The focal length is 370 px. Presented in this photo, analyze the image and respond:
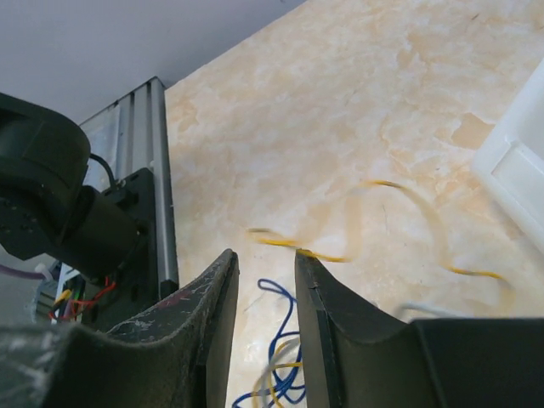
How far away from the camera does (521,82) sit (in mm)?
251

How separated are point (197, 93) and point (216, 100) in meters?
0.048

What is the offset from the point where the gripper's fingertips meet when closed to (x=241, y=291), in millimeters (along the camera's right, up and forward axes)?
(-20, -40, 110)

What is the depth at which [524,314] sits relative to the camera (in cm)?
17.4

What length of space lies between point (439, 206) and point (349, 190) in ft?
0.208

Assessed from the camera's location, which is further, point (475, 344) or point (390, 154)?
point (390, 154)

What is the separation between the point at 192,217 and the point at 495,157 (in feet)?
0.779

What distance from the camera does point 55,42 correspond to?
18.98 inches

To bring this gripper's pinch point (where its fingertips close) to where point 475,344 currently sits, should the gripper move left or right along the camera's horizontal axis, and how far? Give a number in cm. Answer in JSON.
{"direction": "right", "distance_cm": 2.0}

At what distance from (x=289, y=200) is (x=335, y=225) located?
0.158 ft

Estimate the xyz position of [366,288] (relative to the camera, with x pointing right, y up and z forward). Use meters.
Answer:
(0.057, -0.051, 0.218)

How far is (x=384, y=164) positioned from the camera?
266mm

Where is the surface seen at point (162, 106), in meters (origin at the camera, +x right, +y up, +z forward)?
(-0.146, 0.130, 0.495)

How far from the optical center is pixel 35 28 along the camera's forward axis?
466 mm

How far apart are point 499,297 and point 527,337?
18.0cm

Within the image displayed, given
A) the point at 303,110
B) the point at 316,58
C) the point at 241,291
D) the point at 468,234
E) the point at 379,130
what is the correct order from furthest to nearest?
the point at 316,58
the point at 303,110
the point at 379,130
the point at 241,291
the point at 468,234

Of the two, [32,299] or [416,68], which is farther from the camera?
[32,299]

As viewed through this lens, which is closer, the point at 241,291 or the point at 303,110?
the point at 241,291

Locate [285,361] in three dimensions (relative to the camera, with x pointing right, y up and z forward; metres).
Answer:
(0.008, -0.093, 0.216)

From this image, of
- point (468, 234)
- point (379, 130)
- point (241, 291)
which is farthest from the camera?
point (379, 130)

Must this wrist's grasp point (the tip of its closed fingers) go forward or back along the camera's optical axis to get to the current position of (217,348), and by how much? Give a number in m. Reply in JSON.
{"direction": "back", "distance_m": 0.056}

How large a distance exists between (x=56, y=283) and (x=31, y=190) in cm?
16.9

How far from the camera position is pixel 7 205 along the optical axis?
0.226 m

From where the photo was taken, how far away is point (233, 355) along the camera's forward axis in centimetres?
23.4

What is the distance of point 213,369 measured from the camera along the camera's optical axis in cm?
8.9

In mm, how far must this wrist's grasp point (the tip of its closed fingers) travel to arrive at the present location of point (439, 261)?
114

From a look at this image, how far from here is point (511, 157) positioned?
0.179 meters
